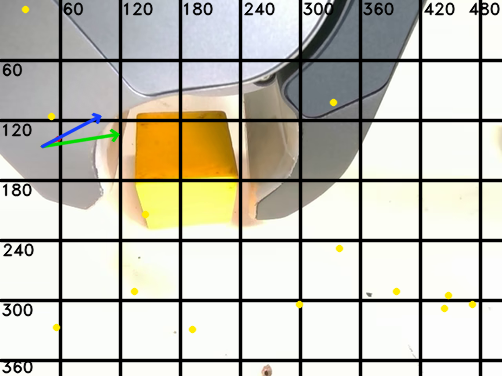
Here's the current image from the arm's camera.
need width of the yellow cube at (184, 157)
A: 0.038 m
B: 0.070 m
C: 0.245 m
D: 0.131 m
A: 0.038 m
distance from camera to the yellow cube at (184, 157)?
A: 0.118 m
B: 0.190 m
A: 0.118 m
